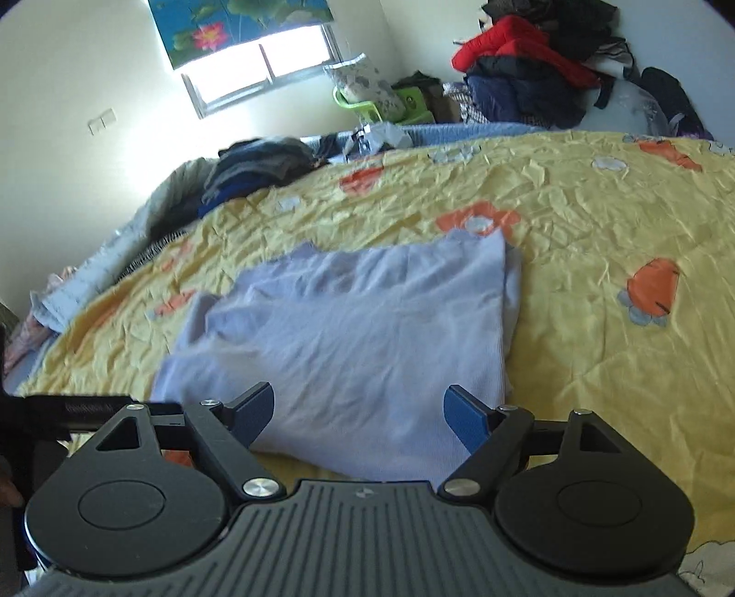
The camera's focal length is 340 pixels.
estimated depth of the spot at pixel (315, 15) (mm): 1805
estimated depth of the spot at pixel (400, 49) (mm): 2236
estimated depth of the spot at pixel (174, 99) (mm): 1590
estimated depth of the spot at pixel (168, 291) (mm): 496
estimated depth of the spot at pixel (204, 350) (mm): 307
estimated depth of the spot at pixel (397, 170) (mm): 601
